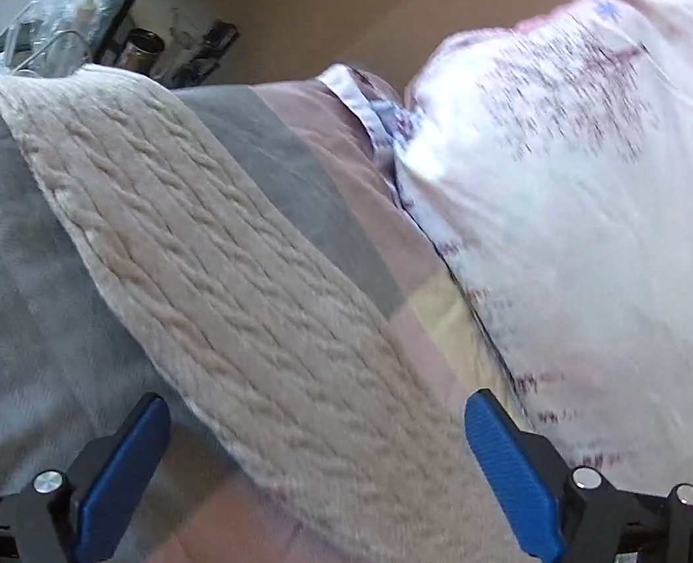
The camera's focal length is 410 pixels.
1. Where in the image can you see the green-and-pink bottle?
can't see any green-and-pink bottle
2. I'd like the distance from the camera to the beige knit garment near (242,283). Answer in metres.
around 0.127 metres
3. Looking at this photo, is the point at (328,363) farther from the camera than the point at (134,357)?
yes
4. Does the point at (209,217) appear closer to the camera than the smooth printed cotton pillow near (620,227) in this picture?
yes
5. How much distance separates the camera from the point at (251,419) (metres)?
around 0.109 metres
